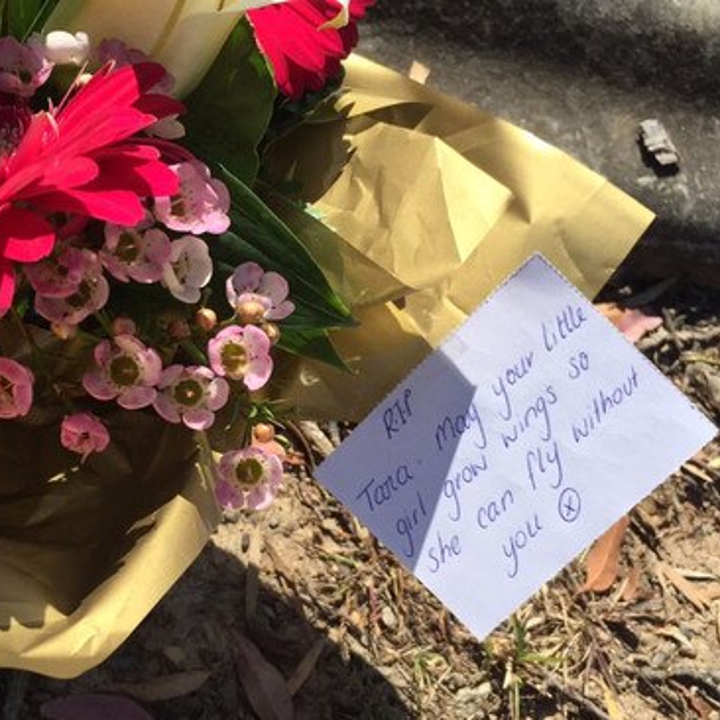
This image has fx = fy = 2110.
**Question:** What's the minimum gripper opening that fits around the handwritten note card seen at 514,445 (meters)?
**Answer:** roughly 0.064 meters

